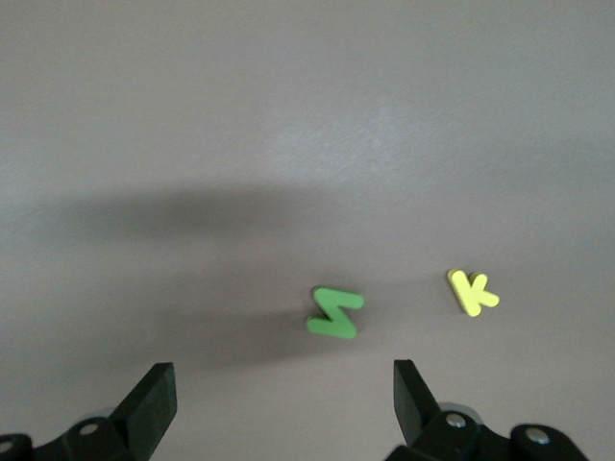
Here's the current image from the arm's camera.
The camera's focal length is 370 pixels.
From where this photo was taken, how far away is point (191, 129) in cm?
22
What distance separates the green S-shaped letter near (335, 311) from point (282, 182) in cm?
9
How far is the green S-shaped letter near (335, 311) from me, looking through this camera in cm?
23
From where this photo was taken, how far away is point (282, 182) in cm?
23
depth from camera for point (596, 33)
[cm]
23
For this image, determine the depth of point (347, 290). [cm]
24
Could you check if point (528, 346) is closer to the camera than 11 centimeters? Write 1 for yes and 0 for no.
0
From the camera, how far is point (258, 273) in cm?
23
